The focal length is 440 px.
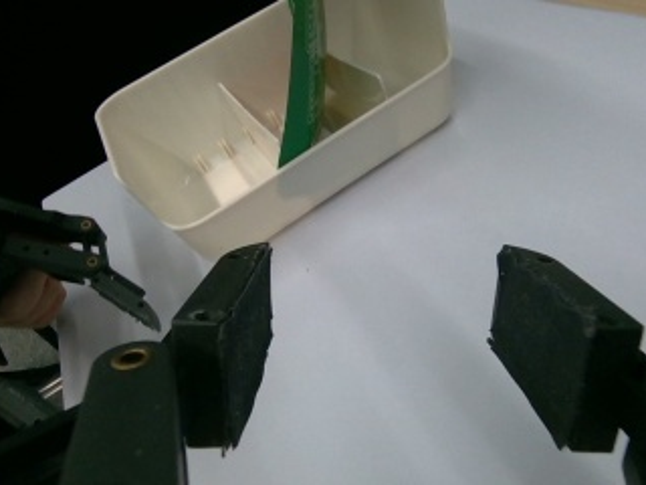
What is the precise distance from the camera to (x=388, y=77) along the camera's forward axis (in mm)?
386

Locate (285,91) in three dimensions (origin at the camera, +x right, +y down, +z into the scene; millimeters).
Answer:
(-33, -133, 390)

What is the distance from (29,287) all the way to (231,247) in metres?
0.116

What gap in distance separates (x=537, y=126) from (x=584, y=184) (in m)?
0.064

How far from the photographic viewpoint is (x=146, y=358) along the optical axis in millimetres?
67

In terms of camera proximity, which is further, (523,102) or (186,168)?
(186,168)

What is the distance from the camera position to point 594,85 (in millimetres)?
298

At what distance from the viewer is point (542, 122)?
0.293 m

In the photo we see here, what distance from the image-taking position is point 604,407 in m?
0.069

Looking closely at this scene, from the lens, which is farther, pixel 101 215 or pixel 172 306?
pixel 101 215

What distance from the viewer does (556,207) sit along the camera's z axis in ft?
0.800

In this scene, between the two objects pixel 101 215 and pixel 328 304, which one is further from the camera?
pixel 101 215

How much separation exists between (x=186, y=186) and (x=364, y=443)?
0.260m

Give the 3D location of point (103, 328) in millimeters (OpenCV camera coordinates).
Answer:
(-155, 61, 316)

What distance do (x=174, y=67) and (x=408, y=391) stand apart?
0.287 m

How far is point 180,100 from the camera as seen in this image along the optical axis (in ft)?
1.158

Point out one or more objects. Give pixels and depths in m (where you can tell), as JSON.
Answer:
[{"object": "green film", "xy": [303, 83]}, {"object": "tray", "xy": [219, 215], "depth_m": 0.265}]

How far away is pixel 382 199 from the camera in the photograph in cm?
30.0
